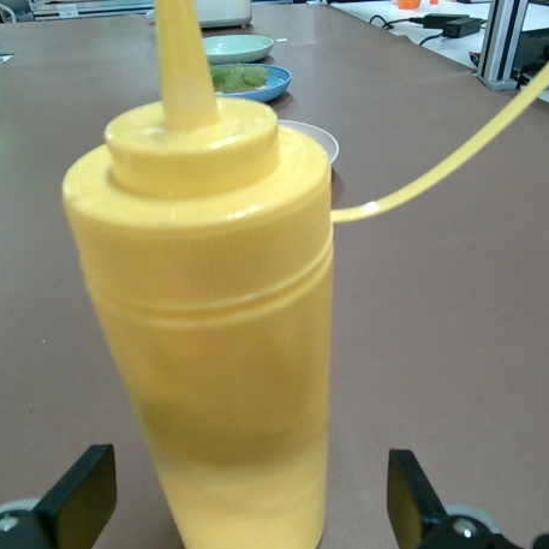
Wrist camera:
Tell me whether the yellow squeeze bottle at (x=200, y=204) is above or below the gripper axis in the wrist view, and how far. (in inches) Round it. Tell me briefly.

A correction of 3 inches up.

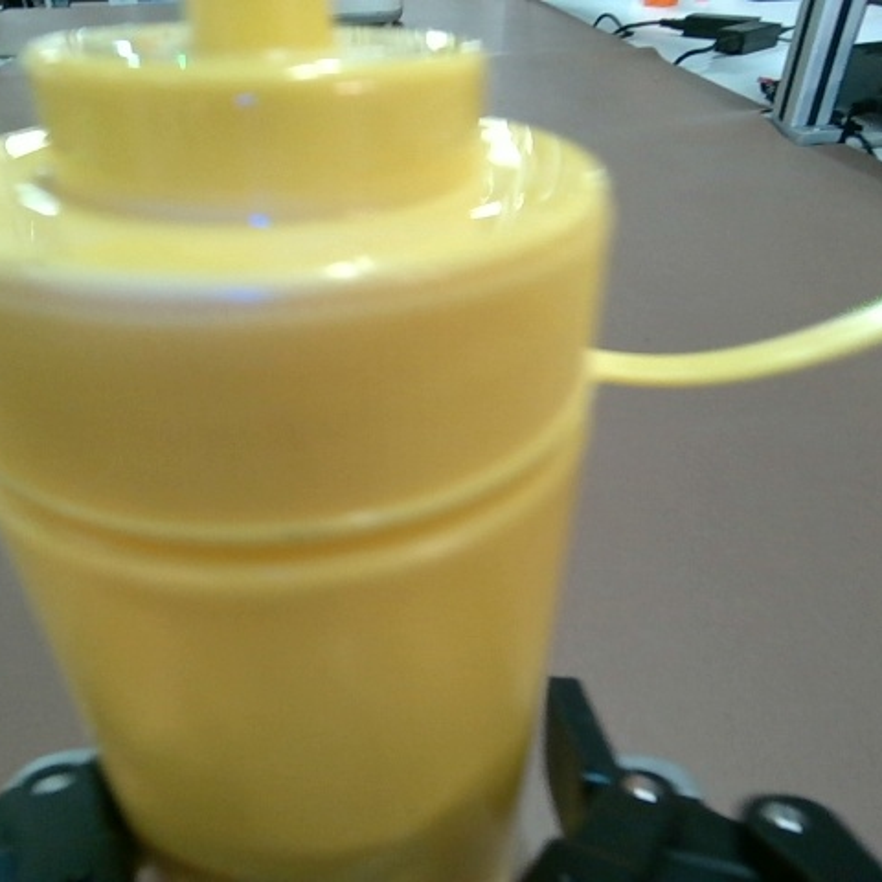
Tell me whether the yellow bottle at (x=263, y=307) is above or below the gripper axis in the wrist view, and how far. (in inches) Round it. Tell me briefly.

A correction of 3 inches up.

